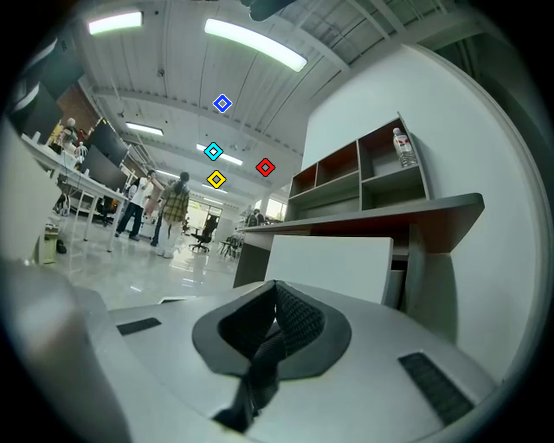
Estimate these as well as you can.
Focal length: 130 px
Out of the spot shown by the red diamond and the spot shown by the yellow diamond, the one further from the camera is the spot shown by the yellow diamond.
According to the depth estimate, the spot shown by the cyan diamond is 2.85m from the camera.
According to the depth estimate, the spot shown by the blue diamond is 1.92m from the camera.
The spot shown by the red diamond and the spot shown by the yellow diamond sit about 2.09m from each other.
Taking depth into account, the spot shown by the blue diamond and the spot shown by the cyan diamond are 1.20m apart.
